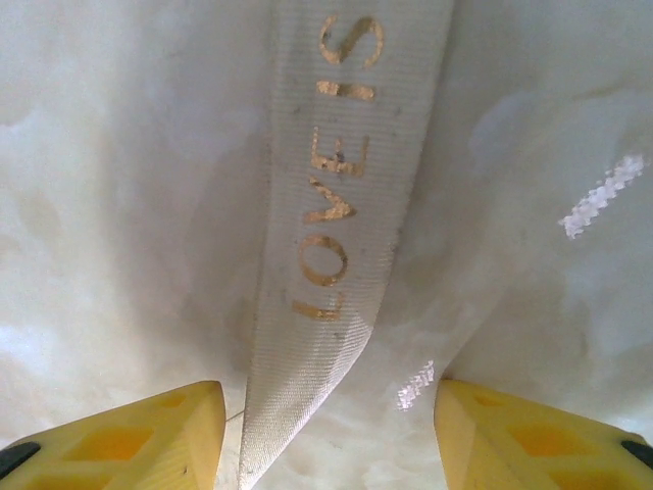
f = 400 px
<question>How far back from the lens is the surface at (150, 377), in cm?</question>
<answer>10.1 cm</answer>
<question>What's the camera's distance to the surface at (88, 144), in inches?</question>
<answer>2.8 in</answer>
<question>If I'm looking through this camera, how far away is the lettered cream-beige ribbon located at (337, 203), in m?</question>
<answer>0.071 m</answer>
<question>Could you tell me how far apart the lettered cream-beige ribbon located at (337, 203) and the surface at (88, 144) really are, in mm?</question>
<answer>45 mm</answer>
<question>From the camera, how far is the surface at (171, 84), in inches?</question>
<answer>2.5 in</answer>
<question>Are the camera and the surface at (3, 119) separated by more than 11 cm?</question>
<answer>no</answer>
